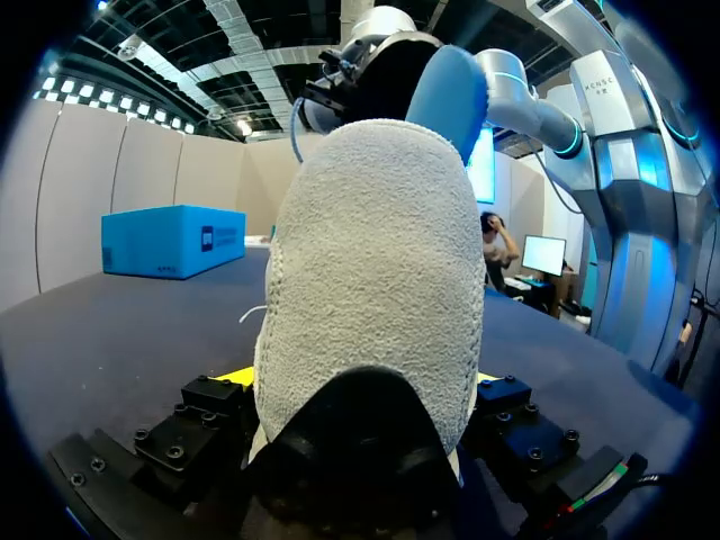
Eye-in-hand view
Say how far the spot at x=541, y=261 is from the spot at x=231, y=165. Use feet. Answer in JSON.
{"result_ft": 11.8}
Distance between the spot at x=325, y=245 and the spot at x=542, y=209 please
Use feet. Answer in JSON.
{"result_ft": 11.0}
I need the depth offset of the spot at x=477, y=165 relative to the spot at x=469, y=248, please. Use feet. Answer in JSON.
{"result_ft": 4.9}
